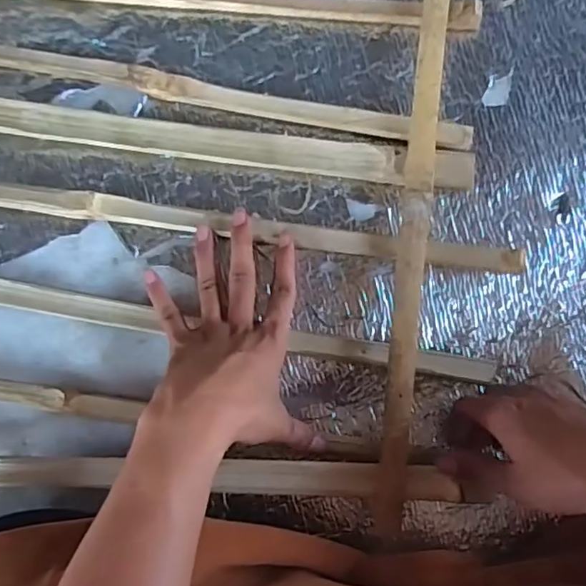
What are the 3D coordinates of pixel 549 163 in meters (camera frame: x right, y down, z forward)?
(0.198, -0.094, 0.447)

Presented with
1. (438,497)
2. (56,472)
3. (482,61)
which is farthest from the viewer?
(482,61)

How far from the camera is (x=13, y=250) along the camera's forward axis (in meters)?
0.460

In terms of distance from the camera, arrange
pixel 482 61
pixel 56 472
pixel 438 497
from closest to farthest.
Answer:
pixel 438 497, pixel 56 472, pixel 482 61

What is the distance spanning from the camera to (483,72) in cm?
46.6

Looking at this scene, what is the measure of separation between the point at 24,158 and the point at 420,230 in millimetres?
319

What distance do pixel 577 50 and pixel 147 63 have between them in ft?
1.102

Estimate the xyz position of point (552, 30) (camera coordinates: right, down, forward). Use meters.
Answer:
(0.202, -0.196, 0.465)

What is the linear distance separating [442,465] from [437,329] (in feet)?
0.357

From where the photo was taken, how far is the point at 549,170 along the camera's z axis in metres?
0.446

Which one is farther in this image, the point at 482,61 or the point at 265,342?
the point at 482,61

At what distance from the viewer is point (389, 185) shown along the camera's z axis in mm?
453

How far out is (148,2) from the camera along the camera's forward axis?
49.5 centimetres

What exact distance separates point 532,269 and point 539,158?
85 mm

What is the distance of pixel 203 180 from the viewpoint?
0.468 metres

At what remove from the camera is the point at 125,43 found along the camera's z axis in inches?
19.36

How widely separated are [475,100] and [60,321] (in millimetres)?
366

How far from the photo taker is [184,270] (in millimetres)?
455

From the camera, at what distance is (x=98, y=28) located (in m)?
0.496

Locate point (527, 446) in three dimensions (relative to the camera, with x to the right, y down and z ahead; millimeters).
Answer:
(145, 97, 334)

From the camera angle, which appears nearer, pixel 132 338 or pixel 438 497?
pixel 438 497

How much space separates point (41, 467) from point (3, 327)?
0.369ft
